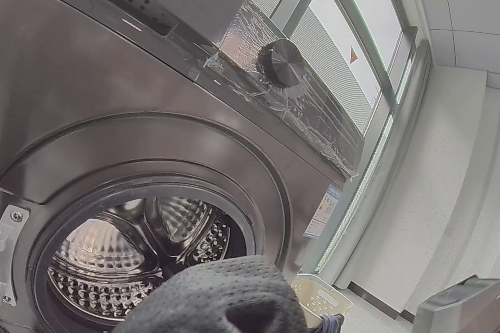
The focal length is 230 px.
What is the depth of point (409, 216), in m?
1.97
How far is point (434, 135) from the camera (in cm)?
201.0
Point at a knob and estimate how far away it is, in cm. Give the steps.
Pixel: (280, 61)
Edge pixels: (272, 41), (292, 87)
Size in the image = √((292 - 272)² + (87 - 41)²) = 50 px
Physical size ≈ 5.9 cm
Depth = focal length · physical size / size in the image = 230 · 5.9 / 50 = 27.1 cm
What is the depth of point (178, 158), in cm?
24.2
